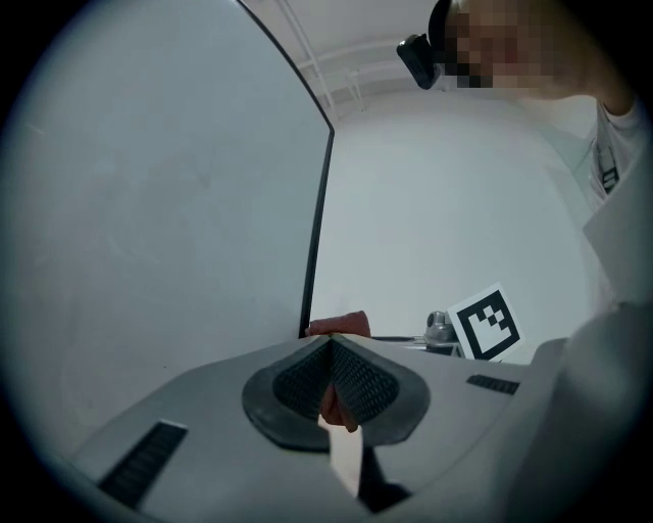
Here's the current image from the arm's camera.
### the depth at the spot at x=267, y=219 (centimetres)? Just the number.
16.8

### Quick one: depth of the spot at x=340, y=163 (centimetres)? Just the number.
98.2

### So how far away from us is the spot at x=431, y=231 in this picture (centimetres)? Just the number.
65.1

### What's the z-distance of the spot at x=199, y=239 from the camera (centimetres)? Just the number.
10.1

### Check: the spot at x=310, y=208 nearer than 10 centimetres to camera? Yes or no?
no

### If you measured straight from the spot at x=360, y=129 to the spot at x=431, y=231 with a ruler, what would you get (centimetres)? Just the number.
105.7

